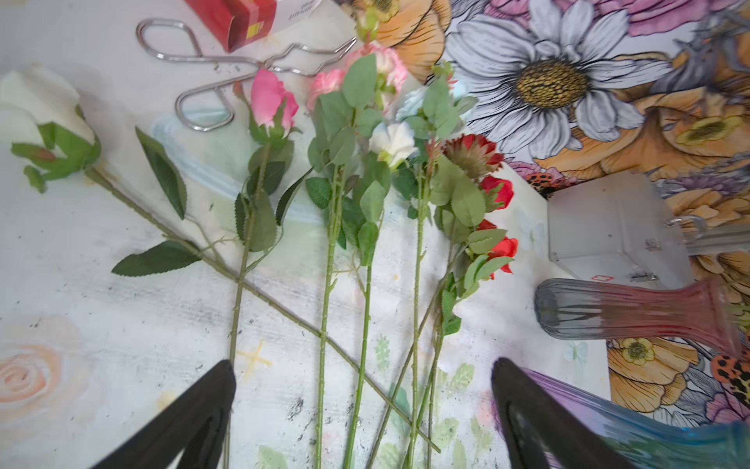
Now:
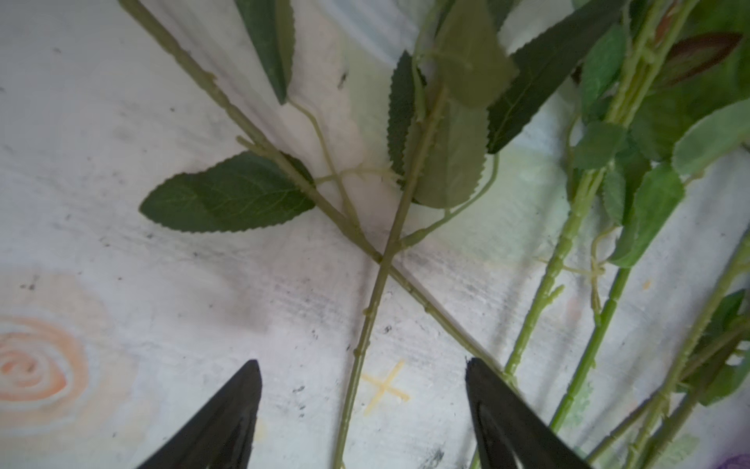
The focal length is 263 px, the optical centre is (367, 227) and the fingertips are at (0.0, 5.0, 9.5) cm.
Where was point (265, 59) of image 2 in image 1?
[174, 204]
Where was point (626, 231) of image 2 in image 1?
[360, 249]
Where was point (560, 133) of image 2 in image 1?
[322, 214]
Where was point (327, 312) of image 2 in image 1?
[213, 316]
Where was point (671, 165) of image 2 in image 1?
[368, 219]
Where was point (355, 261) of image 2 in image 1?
[226, 286]
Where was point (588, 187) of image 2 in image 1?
[332, 232]
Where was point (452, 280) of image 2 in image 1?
[284, 289]
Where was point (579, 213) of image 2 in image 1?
[332, 244]
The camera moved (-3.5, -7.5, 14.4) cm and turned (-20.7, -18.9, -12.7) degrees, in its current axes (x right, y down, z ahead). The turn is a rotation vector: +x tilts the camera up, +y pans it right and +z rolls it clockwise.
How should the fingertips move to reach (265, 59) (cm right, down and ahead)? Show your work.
Match in image 1: (174, 204)
Lens distortion: small
Without the rotation = (174, 204) rotated by (20.7, 18.9, 12.7) degrees = (289, 81)
Parallax in x = 289 - 265 = 24 px
Pixels from centre = 289 - 367 = -78 px
Depth = (focal length * move right - pixels from centre * move ahead) / parallax = (263 * (-3.5) - (-78) * 14.4) / 24 = (-920.5 - (-1123.2)) / 24 = 202.7 / 24 = 8.4 cm
Right of the camera ≈ -3.2 cm
Down from the camera ≈ -5.0 cm
Offset = (right, down, depth) - fingertips = (-3.2, -5.0, 8.4) - (0.0, 5.0, 9.5) = (-3.2, -10.0, -1.1) cm
Between the fingers? no
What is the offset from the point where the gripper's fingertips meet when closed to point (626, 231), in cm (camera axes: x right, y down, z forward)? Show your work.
Match in image 1: (360, 249)
Lens distortion: small
Without the rotation = (360, 249) rotated by (20.7, 18.9, 12.7) degrees = (457, 159)
Parallax in x = 457 - 626 = -169 px
Pixels from centre = 457 - 367 = 90 px
Depth = (focal length * move right - pixels from centre * move ahead) / parallax = (263 * (-3.5) - 90 * 14.4) / (-169) = (-920.5 - 1296) / (-169) = -2216.5 / (-169) = 13.1 cm
Right of the camera = (x - centre x) * depth / focal length = (626 - 367) * 13.1 / 263 = 12.9 cm
Down from the camera = (y - centre y) * depth / focal length = (231 - 227) * 13.1 / 263 = 0.2 cm
Offset = (right, down, depth) - fingertips = (12.9, 0.2, 13.1) - (0.0, 5.0, 9.5) = (12.9, -4.8, 3.6) cm
Between the fingers? no
